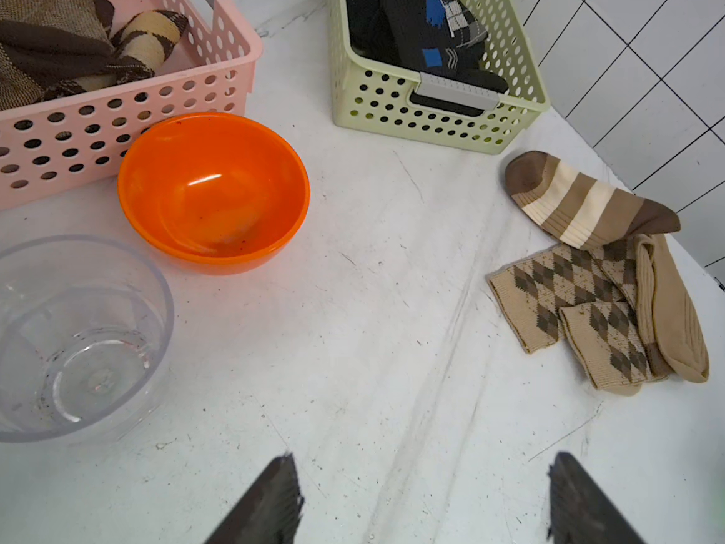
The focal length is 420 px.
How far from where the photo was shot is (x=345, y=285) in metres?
0.334

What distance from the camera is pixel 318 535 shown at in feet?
0.871

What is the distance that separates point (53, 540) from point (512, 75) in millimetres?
498

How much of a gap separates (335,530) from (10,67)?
32.0 cm

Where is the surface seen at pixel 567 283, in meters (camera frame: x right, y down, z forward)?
(0.205, 0.011, 0.402)

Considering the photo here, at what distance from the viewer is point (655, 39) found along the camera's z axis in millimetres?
461

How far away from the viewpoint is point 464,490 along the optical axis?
0.981 feet

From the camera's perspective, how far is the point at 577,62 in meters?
0.543

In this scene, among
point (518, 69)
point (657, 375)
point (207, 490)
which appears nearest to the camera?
point (207, 490)

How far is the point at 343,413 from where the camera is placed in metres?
0.296

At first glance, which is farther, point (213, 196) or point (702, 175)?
point (702, 175)

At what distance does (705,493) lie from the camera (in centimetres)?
35.5

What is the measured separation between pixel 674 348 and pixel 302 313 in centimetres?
35.9

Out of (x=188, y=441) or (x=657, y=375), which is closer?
(x=188, y=441)

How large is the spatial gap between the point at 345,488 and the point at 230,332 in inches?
4.69

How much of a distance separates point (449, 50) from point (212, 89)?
0.221 m

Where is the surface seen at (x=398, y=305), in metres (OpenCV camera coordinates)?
(0.031, 0.024, 0.340)

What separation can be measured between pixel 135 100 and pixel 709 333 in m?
0.581

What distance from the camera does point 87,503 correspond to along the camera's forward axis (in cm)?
24.4

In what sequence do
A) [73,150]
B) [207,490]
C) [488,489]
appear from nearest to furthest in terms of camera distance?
[207,490] < [73,150] < [488,489]

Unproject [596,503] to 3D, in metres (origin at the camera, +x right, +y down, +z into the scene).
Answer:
(0.043, 0.039, 0.076)

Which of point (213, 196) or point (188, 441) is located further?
point (213, 196)

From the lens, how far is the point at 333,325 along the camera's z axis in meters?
0.319
